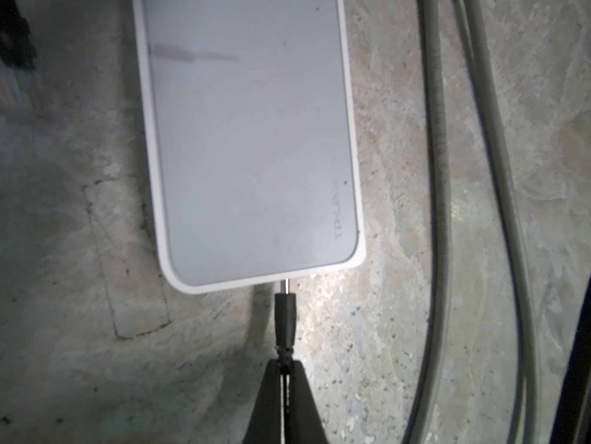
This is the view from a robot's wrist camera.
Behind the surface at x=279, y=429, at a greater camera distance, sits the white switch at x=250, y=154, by 25 mm.
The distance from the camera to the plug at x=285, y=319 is 90 mm.
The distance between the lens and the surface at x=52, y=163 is 81 mm.
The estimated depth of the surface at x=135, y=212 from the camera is 89 mm.
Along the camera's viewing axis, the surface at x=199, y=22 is 82 mm out.
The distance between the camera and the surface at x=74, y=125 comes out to 84 mm.
